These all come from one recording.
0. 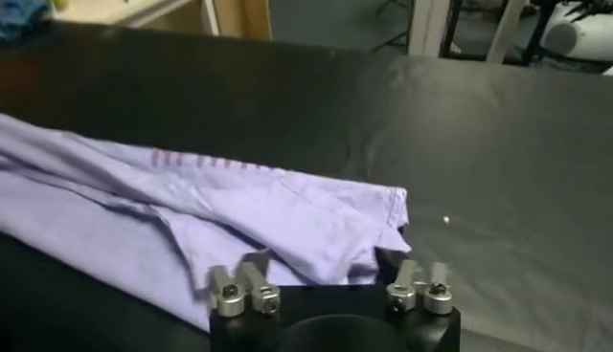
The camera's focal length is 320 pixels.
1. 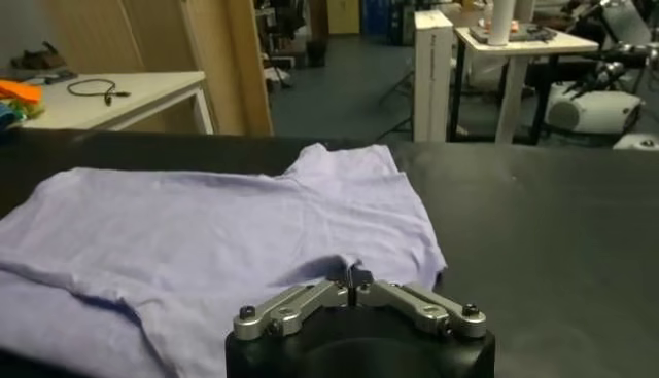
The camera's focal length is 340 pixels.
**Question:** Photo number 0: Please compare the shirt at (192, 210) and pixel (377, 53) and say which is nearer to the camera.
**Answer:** the shirt at (192, 210)

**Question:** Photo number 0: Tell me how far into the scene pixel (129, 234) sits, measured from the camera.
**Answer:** 298 mm

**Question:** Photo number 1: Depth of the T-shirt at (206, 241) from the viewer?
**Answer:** 361 mm

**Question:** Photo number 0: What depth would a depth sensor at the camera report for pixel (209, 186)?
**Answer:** 347 mm

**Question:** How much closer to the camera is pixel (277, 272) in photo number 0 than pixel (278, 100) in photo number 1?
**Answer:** 3319 mm

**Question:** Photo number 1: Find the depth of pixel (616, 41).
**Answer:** 2073 mm

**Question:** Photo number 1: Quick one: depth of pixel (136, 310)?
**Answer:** 272 mm

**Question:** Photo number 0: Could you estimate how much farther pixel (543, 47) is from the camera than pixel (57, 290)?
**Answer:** 1944 mm

